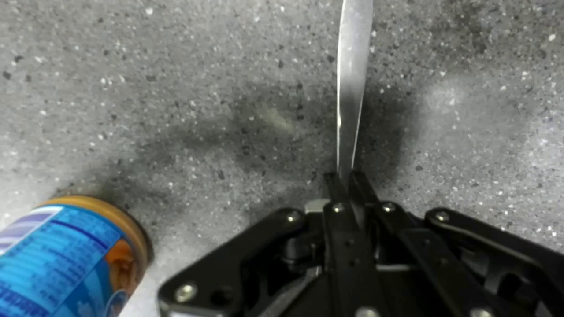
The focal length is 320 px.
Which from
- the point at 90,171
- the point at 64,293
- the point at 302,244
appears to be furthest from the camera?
the point at 90,171

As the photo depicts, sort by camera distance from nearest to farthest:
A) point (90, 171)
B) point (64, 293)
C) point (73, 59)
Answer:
point (64, 293)
point (73, 59)
point (90, 171)

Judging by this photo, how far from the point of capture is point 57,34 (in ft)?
0.527

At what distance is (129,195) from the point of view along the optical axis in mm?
192

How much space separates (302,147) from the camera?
0.569 feet

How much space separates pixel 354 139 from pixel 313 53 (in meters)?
0.048

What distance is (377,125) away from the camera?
0.166m

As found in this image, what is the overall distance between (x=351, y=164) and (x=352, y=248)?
0.084m

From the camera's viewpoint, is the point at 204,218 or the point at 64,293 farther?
the point at 204,218

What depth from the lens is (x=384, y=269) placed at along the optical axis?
96mm

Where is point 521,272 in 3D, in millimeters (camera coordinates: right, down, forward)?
(71, 34, 97)

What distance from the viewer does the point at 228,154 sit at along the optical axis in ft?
0.584

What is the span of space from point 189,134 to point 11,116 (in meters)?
0.100

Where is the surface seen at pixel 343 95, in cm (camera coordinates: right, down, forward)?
(2.9, -3.2, 16.2)

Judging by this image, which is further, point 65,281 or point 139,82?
point 139,82

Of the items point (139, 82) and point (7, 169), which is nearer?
point (139, 82)

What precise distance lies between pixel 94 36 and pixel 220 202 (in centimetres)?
10.7

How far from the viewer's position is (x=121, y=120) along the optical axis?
0.575 feet

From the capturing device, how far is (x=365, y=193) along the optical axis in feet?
0.470

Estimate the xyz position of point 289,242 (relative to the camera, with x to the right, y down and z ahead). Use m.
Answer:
(0.002, 0.029, 0.113)

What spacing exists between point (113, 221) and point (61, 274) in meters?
0.041

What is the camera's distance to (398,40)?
5.94 inches

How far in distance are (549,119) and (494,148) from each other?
0.028m
